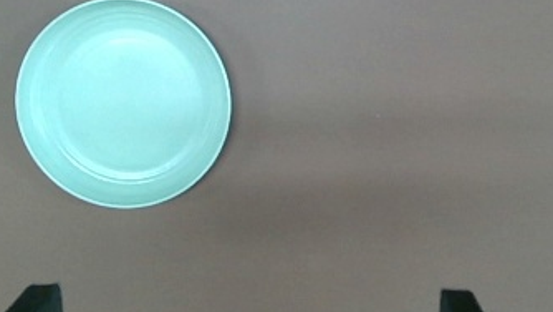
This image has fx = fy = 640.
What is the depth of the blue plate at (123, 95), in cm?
59.5
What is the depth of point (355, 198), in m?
0.64
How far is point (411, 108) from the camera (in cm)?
63.0
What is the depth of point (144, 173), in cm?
62.0
